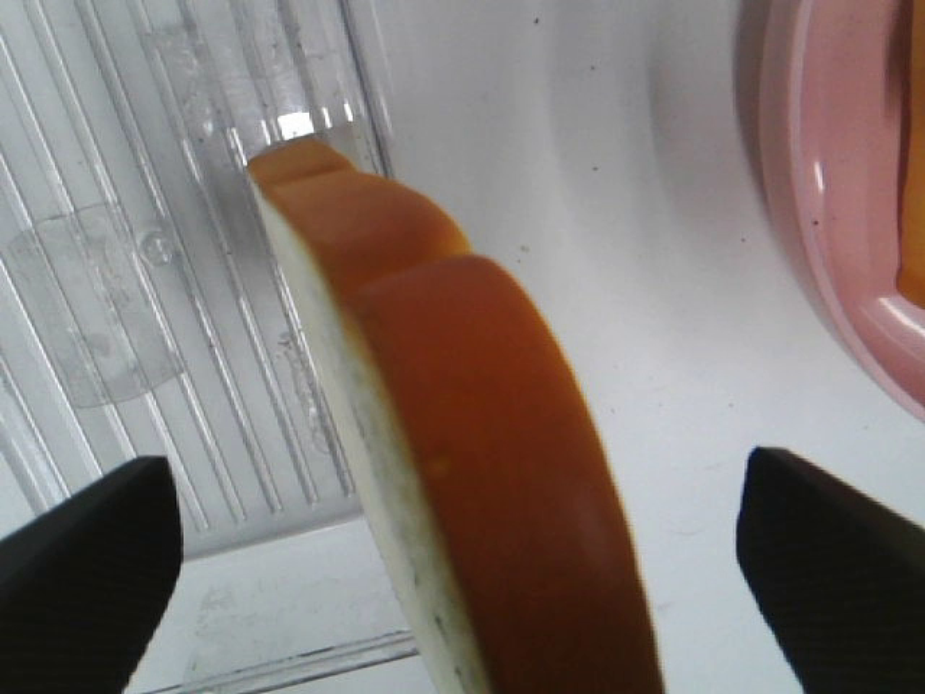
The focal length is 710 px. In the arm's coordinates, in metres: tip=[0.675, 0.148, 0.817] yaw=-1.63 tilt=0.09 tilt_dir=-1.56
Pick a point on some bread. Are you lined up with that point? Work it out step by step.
Bread: at (477, 477)
Spot straight below the gripper: (427, 323)
Gap right in the picture: about -0.004 m
Gap up in the picture: about 0.035 m, ignoring height (the point only appears below the landing spot because of the viewpoint)
Picture right, in the arm's axes = (cos(yaw), sin(yaw)) = (cos(-1.63), sin(-1.63)) = (-0.059, -0.998)
Picture up, in the arm's axes = (-sin(yaw), cos(yaw)) = (0.998, -0.059)
Move = gap right * picture right + gap up * picture up = -0.004 * (-0.059, -0.998) + 0.035 * (0.998, -0.059) = (0.035, 0.002) m
Goal = tip + move = (0.675, 0.148) + (0.035, 0.002) = (0.710, 0.150) m
Distance to move = sqrt(0.035^2 + 0.002^2) = 0.035 m
Lined up (within 0.02 m)? 0.035 >= 0.02, so no
